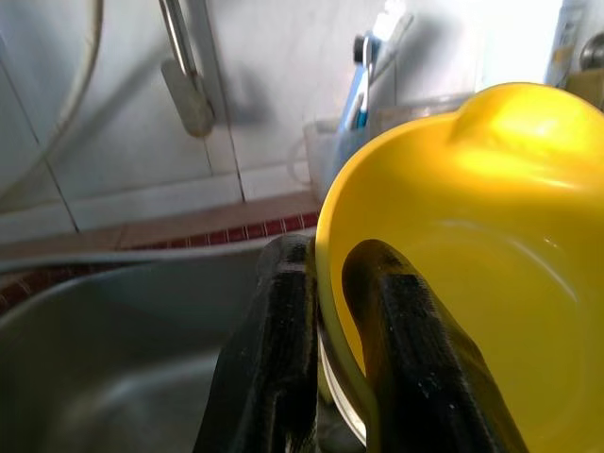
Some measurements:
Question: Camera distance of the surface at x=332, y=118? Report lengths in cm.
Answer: 40.8 centimetres from the camera.

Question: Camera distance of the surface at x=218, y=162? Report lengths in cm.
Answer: 41.5 centimetres from the camera.

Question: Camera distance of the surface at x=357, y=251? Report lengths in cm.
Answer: 9.4 centimetres from the camera.

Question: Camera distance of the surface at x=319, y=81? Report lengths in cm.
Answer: 40.0 centimetres from the camera.

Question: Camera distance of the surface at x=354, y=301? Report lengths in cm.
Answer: 9.1 centimetres from the camera.

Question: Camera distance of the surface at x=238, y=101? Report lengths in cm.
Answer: 39.2 centimetres from the camera.

